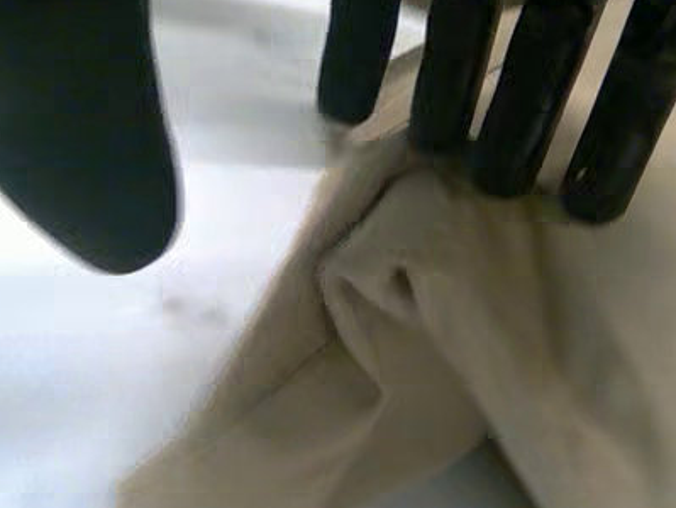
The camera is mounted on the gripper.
From the viewpoint of this photo, the point at (126,419) is 23.0 centimeters away.
The camera sees the point at (51,392) at a depth of 23.2 centimeters.
Straight-line distance, the point at (17,309) to the point at (49,408): 4.5 centimeters.
The z-distance from the camera to the point at (53,390) is 23.2 centimeters.
From the lens, the point at (49,408) is about 22.7 centimeters away.
The point at (17,309) lies at roughly 25.1 centimeters from the camera.
